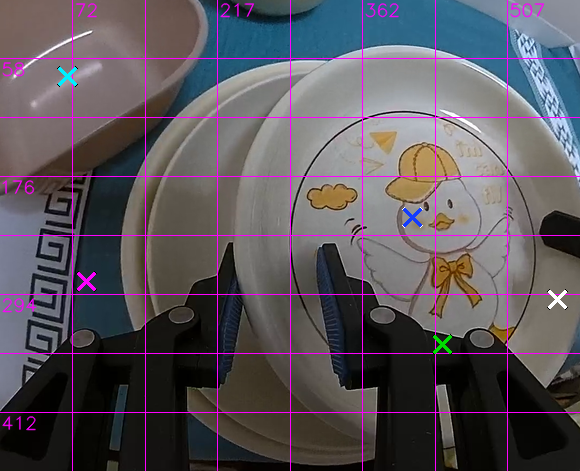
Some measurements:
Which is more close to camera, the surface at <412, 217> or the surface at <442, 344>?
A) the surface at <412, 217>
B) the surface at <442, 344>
B)

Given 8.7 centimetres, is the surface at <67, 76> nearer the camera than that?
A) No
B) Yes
A)

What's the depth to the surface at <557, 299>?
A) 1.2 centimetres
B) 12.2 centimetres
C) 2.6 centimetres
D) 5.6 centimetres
B)

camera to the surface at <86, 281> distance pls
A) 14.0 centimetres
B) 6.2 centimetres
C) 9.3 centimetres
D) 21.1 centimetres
A)

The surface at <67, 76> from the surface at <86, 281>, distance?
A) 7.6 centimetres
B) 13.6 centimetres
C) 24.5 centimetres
B)

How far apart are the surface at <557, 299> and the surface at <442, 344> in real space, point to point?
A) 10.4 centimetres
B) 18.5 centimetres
A)

